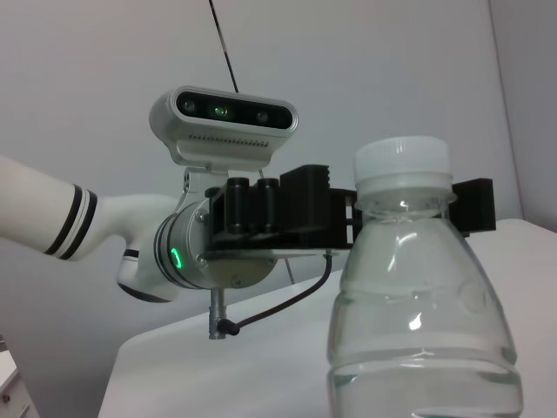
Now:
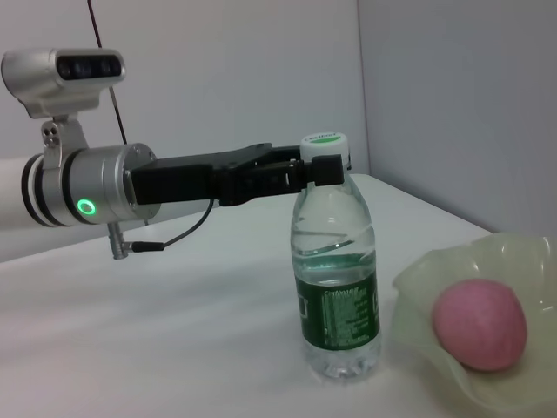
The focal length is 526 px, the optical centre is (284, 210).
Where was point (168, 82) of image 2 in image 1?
[306, 145]
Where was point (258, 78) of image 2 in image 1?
[394, 131]
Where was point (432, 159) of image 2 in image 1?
out of view
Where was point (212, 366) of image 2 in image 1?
out of view
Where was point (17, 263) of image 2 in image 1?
[180, 325]
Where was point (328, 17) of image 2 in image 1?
[464, 62]
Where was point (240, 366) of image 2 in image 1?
out of view
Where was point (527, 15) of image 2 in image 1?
out of view
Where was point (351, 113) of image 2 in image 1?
[496, 155]
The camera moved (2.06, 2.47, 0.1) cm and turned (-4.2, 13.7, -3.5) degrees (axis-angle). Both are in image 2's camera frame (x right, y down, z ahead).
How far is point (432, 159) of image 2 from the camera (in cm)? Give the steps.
In image 1: out of view, so can't triangulate
Estimated depth: about 69.2 cm
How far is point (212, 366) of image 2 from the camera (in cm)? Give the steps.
In image 1: out of view, so can't triangulate
Estimated depth: about 44.1 cm
